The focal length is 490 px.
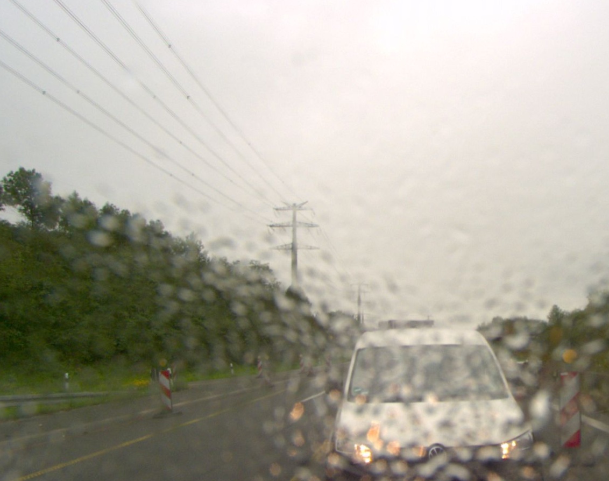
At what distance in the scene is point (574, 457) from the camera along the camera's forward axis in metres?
5.41

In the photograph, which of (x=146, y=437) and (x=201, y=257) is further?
(x=201, y=257)

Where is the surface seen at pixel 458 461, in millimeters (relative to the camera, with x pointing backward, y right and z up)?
(-3167, 1092, -1562)

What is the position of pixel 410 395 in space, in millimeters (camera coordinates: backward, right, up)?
(-5609, 1278, -1851)

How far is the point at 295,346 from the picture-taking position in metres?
62.8

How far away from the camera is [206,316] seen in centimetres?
4736

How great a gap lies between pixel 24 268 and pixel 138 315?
738cm

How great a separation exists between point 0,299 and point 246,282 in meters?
41.8

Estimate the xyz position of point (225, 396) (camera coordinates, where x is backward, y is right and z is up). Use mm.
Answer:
(-18970, -3022, -6022)

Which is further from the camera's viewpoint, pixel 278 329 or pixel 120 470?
pixel 278 329

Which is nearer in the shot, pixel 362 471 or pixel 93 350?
pixel 362 471

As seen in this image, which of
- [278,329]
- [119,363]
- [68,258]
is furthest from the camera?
[278,329]

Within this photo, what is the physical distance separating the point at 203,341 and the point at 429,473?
137 feet

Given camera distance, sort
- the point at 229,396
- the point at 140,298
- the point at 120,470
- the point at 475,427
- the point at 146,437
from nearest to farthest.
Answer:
the point at 475,427 < the point at 120,470 < the point at 146,437 < the point at 229,396 < the point at 140,298

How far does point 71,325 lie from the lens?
3312 cm

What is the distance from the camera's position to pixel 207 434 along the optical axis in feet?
33.6

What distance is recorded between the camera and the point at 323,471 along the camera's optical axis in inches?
143

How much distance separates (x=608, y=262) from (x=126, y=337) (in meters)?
33.6

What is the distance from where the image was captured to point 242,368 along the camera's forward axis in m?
44.7

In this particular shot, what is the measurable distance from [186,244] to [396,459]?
72.6 meters

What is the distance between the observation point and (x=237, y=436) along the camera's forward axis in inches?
379

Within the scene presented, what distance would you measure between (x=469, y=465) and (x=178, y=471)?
5227 millimetres

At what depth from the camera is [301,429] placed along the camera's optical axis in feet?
33.4
